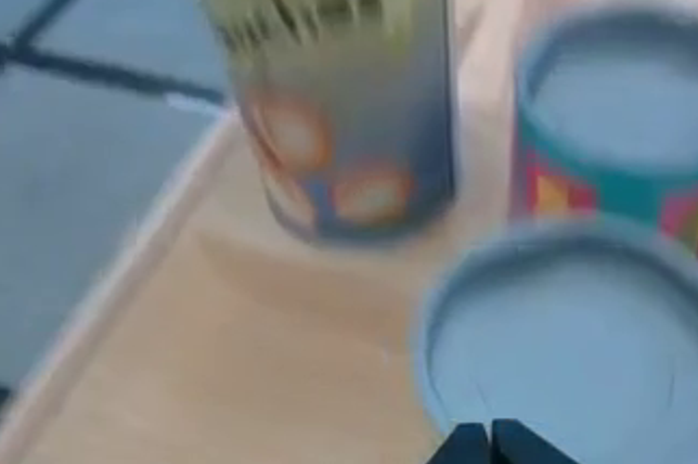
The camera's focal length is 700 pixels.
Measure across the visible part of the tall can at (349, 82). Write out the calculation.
Actual size ≈ 5.6 cm
Edge pixels: (232, 88), (451, 78)
Size in pixels = √((451 - 232)² + (88 - 78)²) = 219 px
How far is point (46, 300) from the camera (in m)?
1.240
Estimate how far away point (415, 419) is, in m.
0.192
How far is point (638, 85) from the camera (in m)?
0.183
